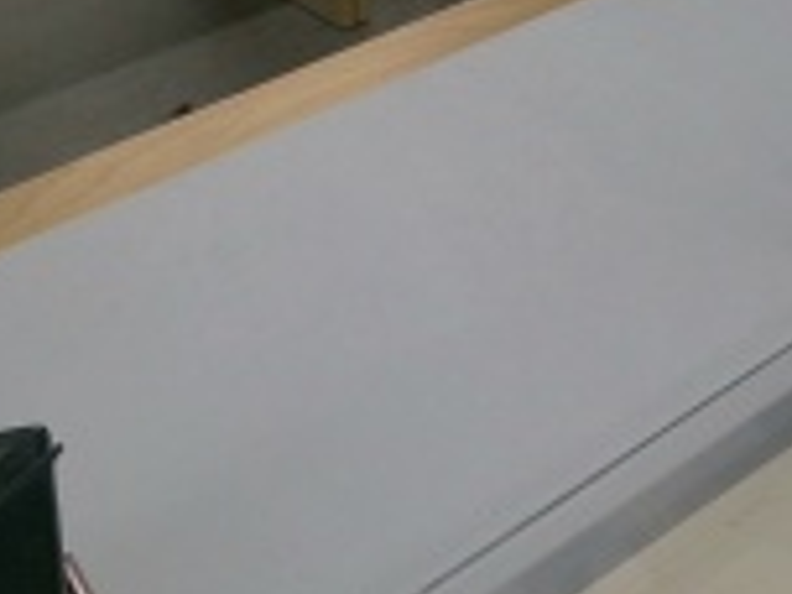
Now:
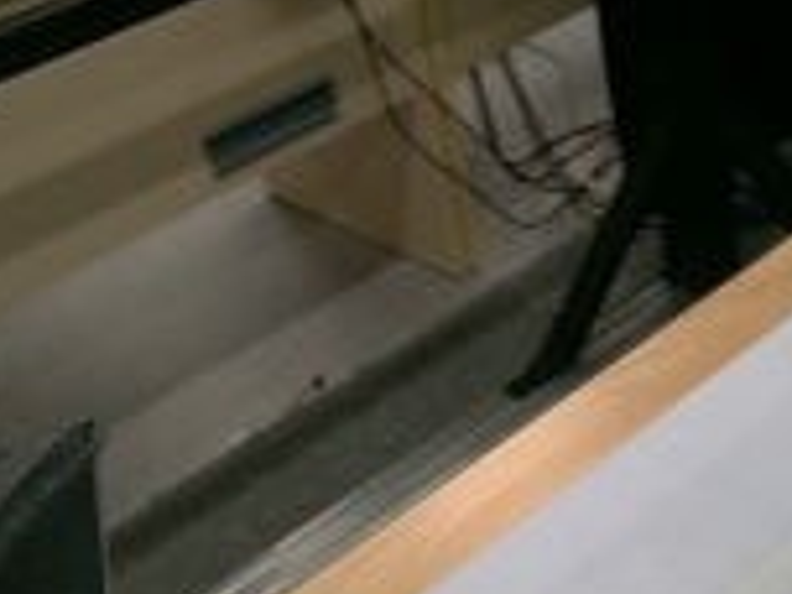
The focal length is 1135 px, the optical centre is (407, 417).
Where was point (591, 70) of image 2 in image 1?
out of view
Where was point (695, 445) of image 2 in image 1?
[512, 71]
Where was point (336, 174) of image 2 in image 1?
out of view
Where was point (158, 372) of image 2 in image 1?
[16, 80]
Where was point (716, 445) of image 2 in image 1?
[532, 73]
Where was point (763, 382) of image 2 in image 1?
[591, 28]
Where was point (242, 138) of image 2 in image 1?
out of view
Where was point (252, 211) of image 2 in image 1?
out of view
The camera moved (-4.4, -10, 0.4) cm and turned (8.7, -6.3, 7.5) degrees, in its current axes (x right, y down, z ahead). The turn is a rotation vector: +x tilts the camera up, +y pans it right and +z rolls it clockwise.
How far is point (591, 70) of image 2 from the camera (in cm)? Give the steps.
In image 1: out of view, so can't triangulate
Depth ≈ 226.2 cm
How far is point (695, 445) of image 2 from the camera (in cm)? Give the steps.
In image 1: (512, 71)
Lens distortion: small
Without the rotation = (512, 71) rotated by (-8.7, 6.3, -7.5) degrees = (599, 230)
Disparity in y = 230 - 445 = -215 px
Pixels from centre = 230 - 417 = -187 px
Depth = (focal length * move down - pixels from centre * move ahead) / disparity = (1135 * (-10) - (-187) * 0.4) / (-215) = (-11350 - (-74.8)) / (-215) = -11275.2 / (-215) = 52.4 cm
